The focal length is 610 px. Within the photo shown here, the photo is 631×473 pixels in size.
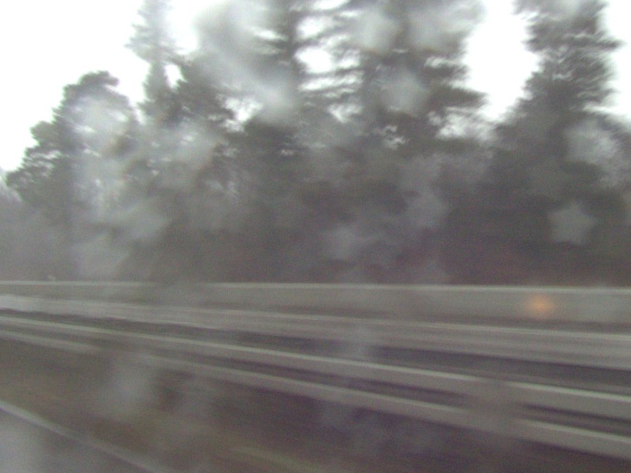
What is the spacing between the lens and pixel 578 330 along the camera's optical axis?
126 inches

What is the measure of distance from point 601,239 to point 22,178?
6815 cm

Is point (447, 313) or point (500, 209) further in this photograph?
point (500, 209)

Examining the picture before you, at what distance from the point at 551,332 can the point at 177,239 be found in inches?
2083

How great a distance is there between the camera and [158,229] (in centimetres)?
5988

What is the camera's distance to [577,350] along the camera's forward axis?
3.34 metres

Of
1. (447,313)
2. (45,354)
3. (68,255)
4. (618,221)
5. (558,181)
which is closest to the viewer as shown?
(447,313)

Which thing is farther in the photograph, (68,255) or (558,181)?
(68,255)

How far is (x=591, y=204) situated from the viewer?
98.9 ft

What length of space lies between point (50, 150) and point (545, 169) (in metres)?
63.4

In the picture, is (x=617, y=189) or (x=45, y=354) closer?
(x=45, y=354)

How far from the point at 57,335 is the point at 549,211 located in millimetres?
27002

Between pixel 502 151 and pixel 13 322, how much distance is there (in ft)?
87.3

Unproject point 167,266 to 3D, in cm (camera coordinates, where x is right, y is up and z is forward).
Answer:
(-1458, -305, 6417)

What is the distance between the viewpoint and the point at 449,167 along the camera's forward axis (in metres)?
31.6

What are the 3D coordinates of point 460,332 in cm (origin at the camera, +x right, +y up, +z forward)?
(93, -59, 382)

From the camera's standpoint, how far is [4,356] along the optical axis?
11.0 metres

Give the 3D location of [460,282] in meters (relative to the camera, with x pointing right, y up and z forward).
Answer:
(0.96, -0.29, 3.97)

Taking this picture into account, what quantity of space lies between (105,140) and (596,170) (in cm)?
5164

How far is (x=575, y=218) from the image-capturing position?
101 feet

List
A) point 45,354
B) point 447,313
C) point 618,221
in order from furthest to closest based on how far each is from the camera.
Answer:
point 618,221 → point 45,354 → point 447,313

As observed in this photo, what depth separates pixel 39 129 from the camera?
79676 millimetres

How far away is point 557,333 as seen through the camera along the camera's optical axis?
10.9 feet
